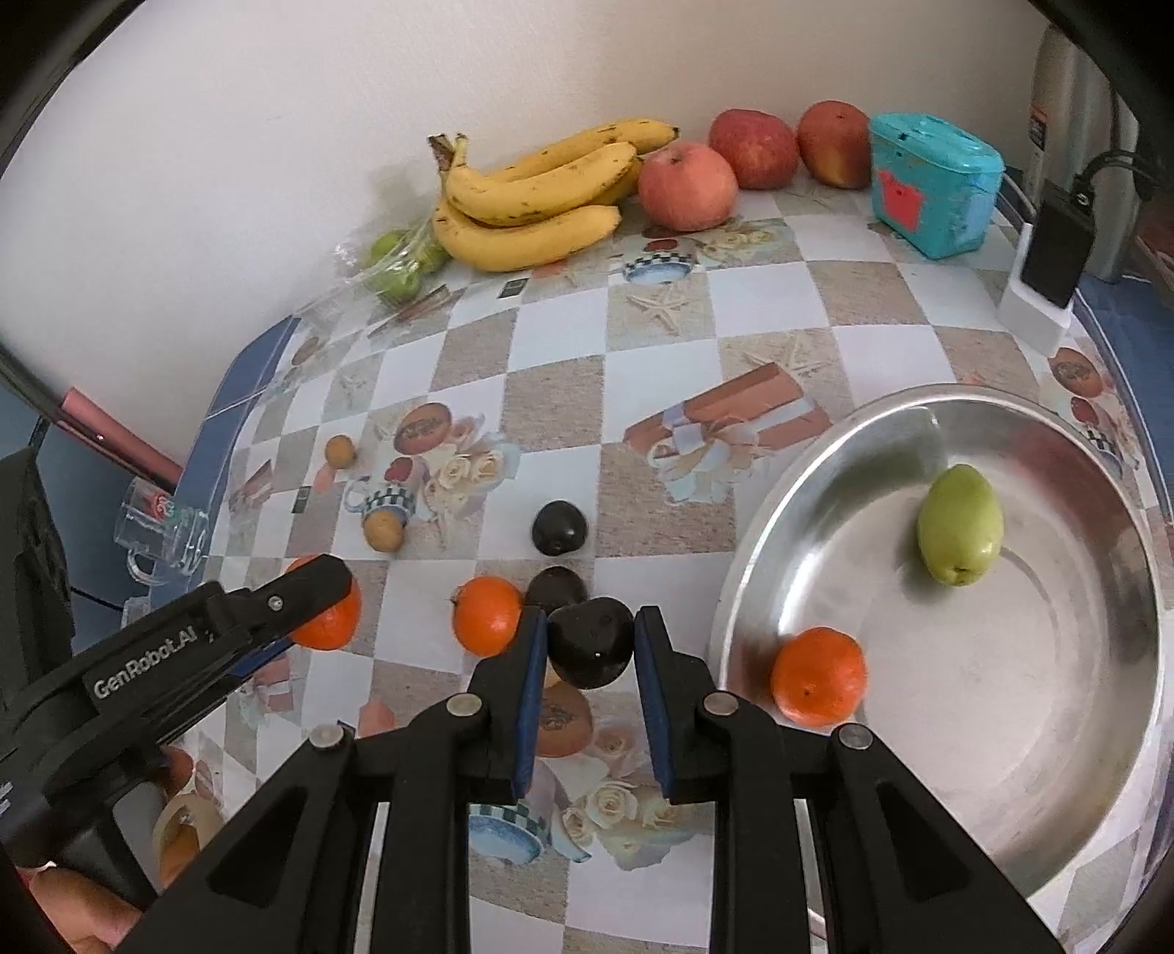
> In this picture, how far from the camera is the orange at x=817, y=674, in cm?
13 cm
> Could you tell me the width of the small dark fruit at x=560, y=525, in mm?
25 mm
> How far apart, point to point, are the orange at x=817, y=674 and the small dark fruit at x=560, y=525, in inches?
5 in
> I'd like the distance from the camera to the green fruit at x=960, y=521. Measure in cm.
12 cm
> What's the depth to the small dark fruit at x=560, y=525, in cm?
20 cm
